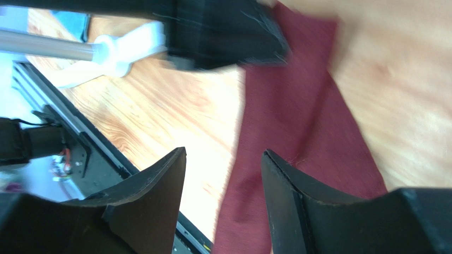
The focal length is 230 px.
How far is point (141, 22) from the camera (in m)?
0.32
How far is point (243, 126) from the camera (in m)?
0.25
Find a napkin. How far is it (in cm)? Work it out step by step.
Position in the image: (302, 121)
Opposite edges: (241, 127), (369, 150)
Span in pixels = sqrt((369 - 241)**2 + (150 - 127)**2) = 130 px
True span ~ 12.0 cm
Depth = focal length * true span / span in pixels = 230 * 12.0 / 130 = 21.2 cm
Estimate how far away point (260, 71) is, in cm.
22.9
